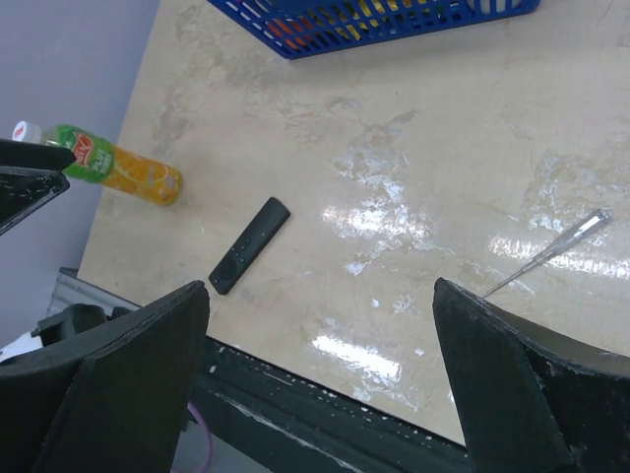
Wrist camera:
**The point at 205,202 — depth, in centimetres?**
The depth is 59.0 centimetres.

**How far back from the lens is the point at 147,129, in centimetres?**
Around 69.5 centimetres.

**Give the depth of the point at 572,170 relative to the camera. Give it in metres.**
Roughly 0.366 metres from the viewpoint.

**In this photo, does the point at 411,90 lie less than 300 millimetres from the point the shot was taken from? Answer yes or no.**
No.

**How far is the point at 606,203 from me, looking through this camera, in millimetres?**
Its depth is about 348 millimetres.

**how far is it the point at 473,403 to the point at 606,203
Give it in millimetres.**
Roughly 332 millimetres.

